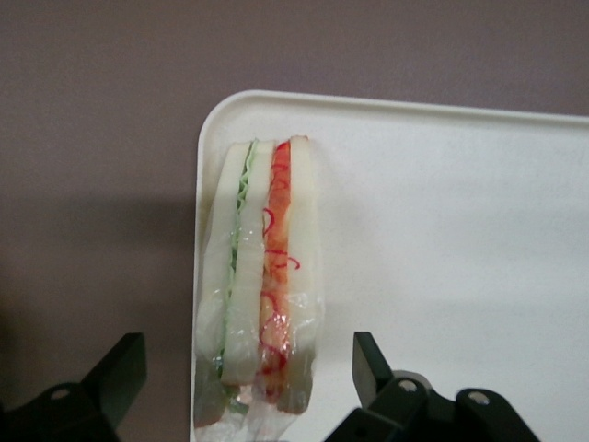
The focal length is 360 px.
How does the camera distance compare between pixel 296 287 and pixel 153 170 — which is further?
pixel 153 170

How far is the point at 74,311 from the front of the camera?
0.237 meters

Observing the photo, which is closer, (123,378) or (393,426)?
(393,426)

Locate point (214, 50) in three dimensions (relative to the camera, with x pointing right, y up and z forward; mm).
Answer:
(-50, 106, 214)

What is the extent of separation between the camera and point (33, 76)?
21.7cm

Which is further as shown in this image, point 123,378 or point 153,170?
point 153,170

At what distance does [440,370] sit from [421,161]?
140 millimetres

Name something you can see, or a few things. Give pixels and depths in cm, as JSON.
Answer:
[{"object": "cream tray", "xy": [443, 231], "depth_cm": 22.7}, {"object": "sandwich", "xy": [261, 277], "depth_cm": 15.3}]

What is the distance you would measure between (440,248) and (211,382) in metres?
0.160

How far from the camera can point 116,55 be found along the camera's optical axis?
0.215m

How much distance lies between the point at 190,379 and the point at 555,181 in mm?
271

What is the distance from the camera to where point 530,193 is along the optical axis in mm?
223

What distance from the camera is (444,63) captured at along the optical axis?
214 millimetres

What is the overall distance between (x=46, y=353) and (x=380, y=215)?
0.794ft

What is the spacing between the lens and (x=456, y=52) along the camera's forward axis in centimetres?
21.3

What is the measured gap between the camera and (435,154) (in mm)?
220

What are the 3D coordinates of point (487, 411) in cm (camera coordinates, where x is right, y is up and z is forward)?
(5.1, -4.9, 9.4)

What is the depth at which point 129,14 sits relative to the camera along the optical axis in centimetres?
21.2
